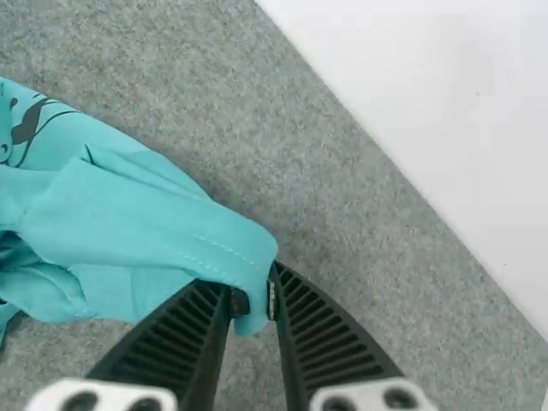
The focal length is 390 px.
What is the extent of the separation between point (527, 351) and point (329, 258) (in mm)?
343

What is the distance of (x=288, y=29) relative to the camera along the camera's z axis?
0.414 m

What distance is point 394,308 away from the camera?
0.427 metres

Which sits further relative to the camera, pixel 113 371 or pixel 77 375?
pixel 77 375

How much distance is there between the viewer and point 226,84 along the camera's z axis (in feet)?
1.226

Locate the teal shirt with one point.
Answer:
(128, 247)

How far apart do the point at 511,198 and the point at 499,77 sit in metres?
0.142

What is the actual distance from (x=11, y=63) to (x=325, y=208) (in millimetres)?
297

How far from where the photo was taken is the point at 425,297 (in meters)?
0.451

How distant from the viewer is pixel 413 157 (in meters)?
0.447

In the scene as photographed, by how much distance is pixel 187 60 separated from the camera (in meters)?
0.358

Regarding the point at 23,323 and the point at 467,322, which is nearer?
the point at 23,323

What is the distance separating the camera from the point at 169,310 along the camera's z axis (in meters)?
0.102

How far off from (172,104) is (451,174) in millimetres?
307

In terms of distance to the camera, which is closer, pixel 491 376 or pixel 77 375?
pixel 77 375

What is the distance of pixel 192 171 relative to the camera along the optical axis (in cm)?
34.4

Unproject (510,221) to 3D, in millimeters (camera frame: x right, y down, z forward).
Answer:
(257, 17, 436)

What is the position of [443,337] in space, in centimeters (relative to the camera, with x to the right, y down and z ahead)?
(18.8, 15.5, 45.4)
